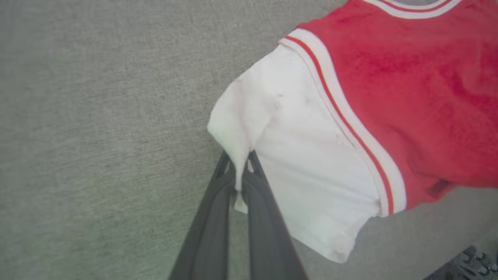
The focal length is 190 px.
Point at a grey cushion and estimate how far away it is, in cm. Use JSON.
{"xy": [120, 68], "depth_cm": 12.6}
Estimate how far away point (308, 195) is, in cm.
12.6
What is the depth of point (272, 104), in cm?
12.8
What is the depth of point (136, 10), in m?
0.137
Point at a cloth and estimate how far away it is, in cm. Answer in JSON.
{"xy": [272, 119], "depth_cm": 12.5}
